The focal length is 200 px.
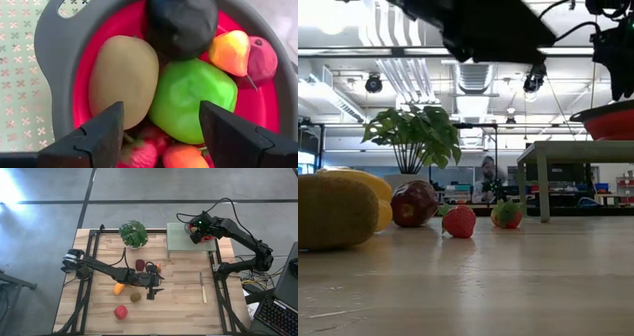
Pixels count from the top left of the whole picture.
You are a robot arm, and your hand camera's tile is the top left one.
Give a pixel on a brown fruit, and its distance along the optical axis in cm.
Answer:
(123, 79), 13.4 cm

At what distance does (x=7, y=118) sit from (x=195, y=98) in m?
0.159

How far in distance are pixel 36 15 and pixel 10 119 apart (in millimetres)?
99

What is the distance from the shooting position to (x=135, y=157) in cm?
15.3

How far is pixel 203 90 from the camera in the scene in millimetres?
151

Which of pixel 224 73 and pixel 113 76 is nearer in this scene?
pixel 113 76

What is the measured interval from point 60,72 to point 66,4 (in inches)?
1.77

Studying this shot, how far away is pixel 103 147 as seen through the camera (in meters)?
0.073

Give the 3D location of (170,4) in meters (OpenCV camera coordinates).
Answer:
(0.015, -0.054, 0.134)

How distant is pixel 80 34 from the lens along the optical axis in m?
0.126

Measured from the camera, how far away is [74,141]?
66 millimetres

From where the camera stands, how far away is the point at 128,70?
0.135m

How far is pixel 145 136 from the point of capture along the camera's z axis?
0.167 meters

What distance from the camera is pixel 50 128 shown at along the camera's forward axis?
181 mm

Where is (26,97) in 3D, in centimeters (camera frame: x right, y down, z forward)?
(-11.0, 1.2, 17.9)

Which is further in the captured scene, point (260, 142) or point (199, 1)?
point (199, 1)

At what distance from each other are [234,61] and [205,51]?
2.2cm

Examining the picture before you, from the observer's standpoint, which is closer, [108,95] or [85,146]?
[85,146]
